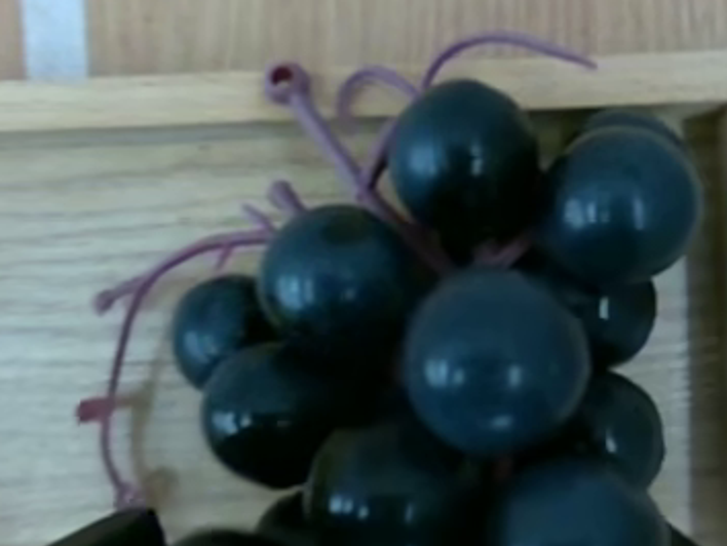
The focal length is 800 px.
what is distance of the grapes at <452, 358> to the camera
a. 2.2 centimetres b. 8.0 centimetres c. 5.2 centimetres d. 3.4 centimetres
b
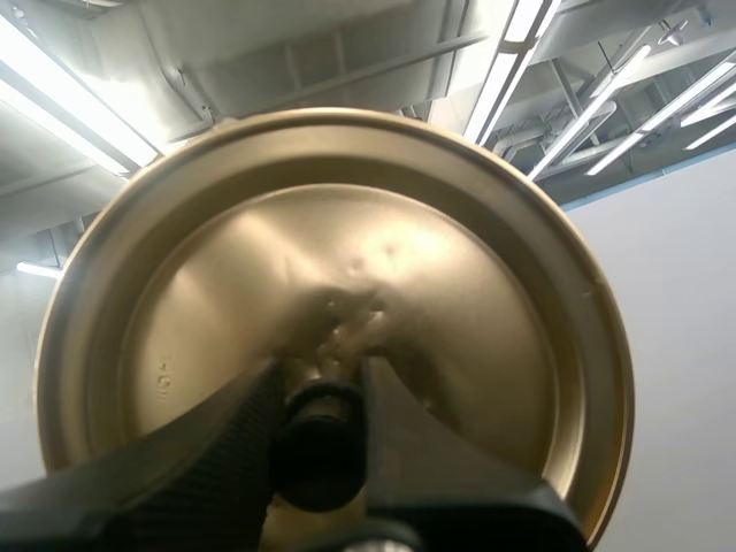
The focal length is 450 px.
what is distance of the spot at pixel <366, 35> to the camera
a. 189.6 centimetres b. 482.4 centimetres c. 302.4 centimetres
a
